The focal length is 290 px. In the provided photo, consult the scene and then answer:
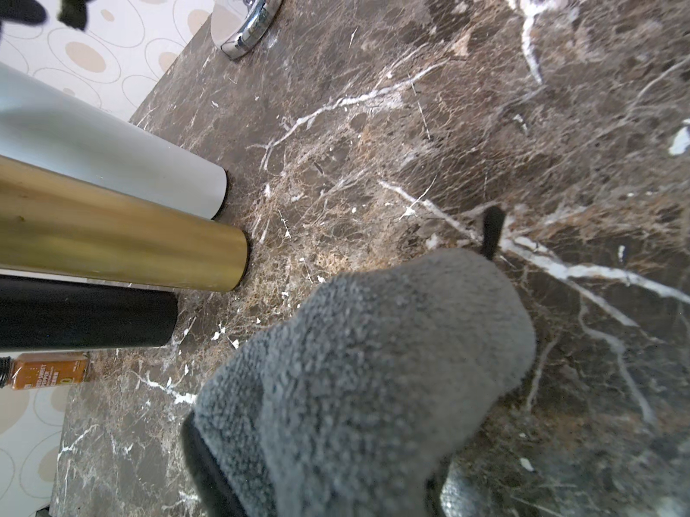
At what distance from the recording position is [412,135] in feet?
0.661

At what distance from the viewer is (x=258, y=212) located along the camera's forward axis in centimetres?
29.4

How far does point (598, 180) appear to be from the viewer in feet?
0.441

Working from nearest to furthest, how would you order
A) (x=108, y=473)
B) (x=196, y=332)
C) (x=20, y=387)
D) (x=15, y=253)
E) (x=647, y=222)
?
(x=647, y=222) → (x=15, y=253) → (x=196, y=332) → (x=108, y=473) → (x=20, y=387)

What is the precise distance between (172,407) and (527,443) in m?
0.344

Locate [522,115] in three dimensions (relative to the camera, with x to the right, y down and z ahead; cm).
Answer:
(10.0, -7.5, 16.0)

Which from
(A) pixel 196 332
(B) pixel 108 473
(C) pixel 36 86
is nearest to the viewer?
(C) pixel 36 86

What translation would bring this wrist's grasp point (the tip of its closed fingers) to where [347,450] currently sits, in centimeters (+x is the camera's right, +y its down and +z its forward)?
(-0.2, -1.6, -4.0)

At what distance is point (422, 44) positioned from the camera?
210 millimetres

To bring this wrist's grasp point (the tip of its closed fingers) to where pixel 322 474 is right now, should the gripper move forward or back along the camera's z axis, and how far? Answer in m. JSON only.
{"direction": "back", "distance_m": 0.041}

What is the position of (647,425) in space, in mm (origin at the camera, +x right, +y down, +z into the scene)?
(120, 62, 112)

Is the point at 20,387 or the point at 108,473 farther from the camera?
the point at 20,387

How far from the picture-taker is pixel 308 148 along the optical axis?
0.869 ft

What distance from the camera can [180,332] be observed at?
1.132 ft

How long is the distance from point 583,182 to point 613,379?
0.084 metres

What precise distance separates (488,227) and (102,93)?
0.833m

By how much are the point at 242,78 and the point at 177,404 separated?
0.369 meters

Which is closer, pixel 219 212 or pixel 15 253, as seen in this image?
pixel 15 253

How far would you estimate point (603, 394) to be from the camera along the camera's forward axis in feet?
0.397

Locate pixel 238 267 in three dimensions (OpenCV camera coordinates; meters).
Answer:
(-0.101, 0.008, 0.278)

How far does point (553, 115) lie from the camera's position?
151 mm

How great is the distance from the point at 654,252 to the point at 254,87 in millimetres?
379

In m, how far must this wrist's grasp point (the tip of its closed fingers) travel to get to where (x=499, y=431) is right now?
0.091

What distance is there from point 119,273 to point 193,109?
321 mm

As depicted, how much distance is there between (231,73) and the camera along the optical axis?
38.7 cm

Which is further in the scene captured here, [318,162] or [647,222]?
[318,162]

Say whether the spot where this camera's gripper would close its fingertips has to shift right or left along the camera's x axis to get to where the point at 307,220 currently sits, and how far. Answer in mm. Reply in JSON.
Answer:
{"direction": "left", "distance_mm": 34}
